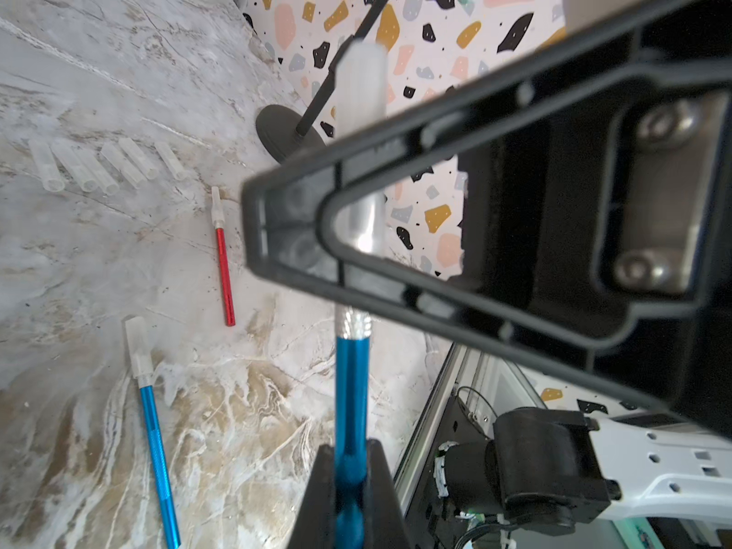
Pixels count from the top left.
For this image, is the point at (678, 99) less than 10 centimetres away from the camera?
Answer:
Yes.
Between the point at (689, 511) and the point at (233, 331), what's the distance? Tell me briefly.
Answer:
About 37.8 centimetres.
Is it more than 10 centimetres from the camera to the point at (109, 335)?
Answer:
Yes.
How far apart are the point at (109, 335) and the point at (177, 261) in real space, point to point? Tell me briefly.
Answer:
Straight line: 7.8 centimetres.
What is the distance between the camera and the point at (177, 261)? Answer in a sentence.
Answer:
Its depth is about 25.7 centimetres.
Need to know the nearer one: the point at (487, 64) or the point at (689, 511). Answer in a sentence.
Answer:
The point at (689, 511) is closer.
